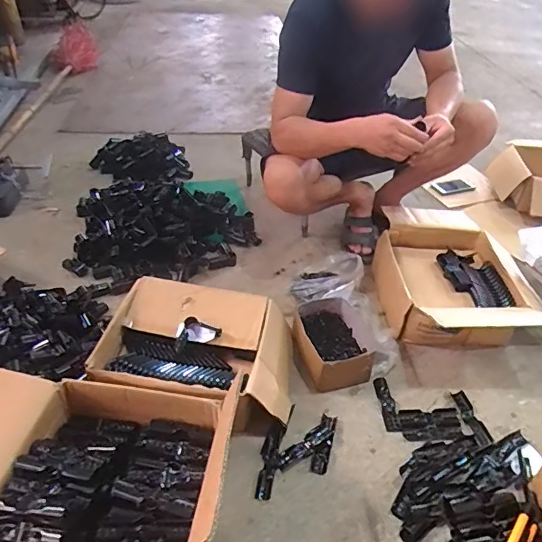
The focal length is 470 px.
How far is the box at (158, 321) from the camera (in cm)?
103.0
